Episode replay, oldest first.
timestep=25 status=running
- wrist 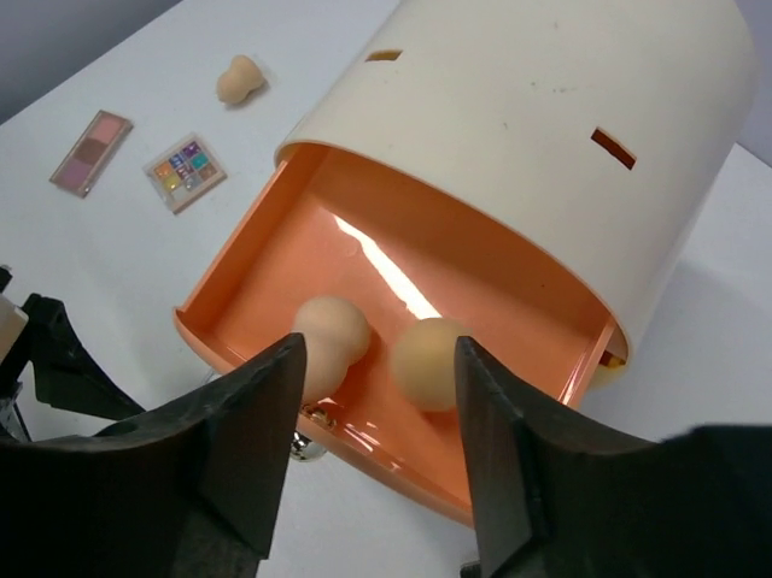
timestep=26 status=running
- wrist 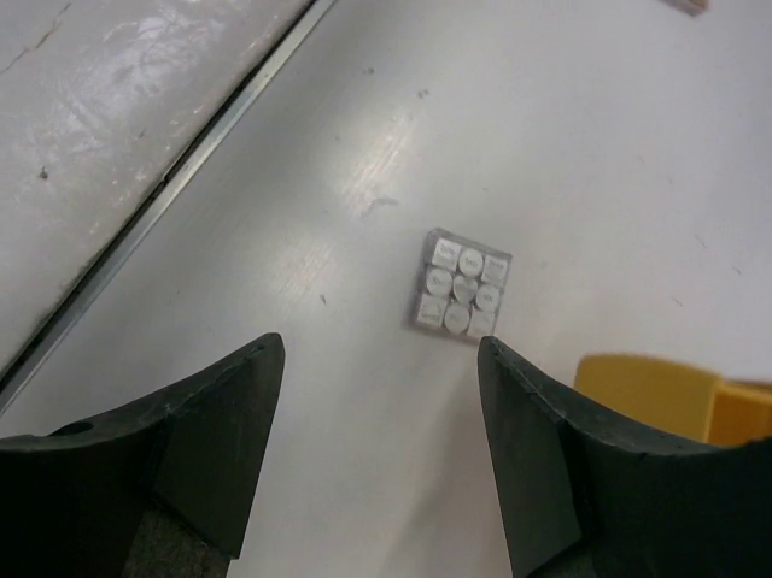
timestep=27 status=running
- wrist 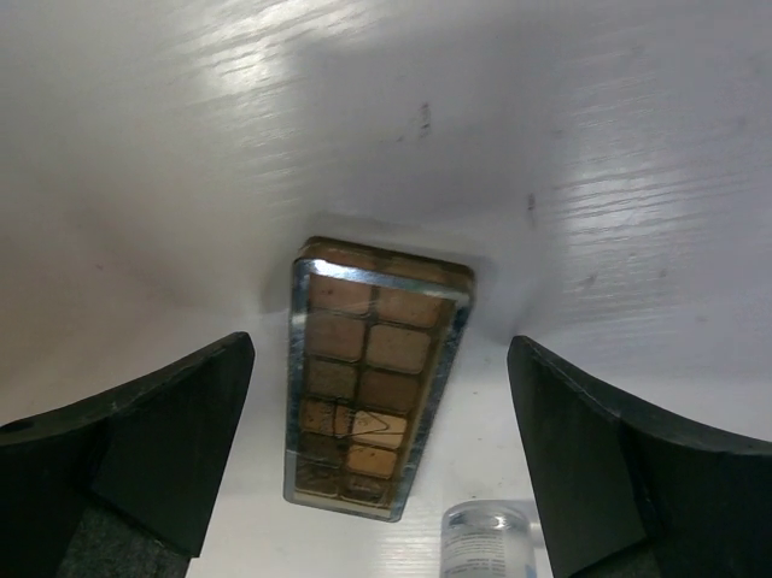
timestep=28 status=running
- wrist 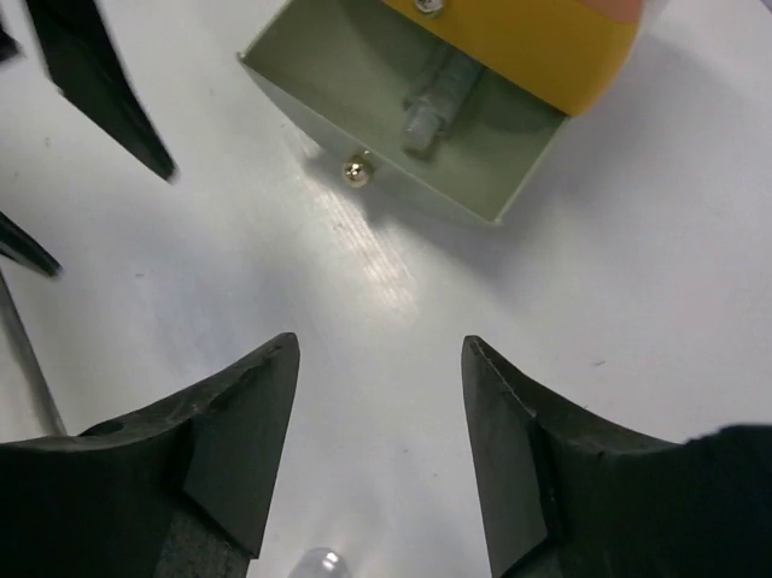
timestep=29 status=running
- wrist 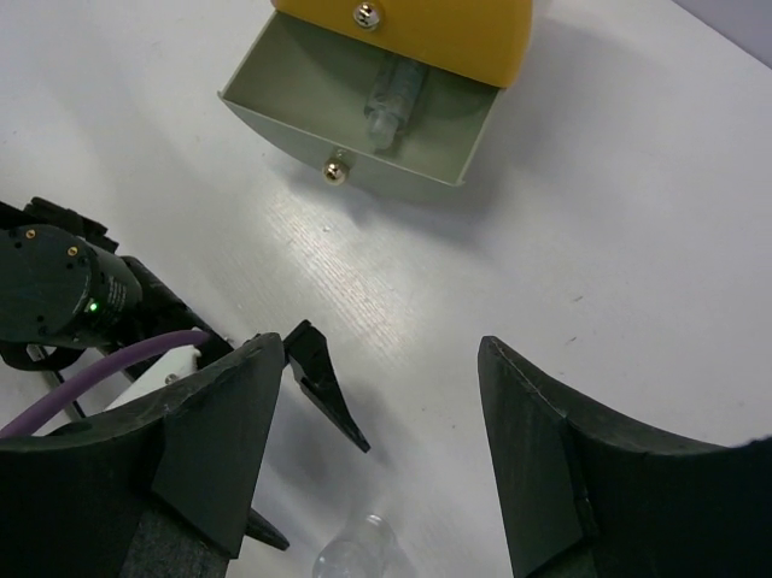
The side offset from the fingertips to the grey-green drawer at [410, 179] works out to 1.5 centimeters right.
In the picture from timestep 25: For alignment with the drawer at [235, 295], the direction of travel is left.
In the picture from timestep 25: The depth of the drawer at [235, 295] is 26.3 centimeters.
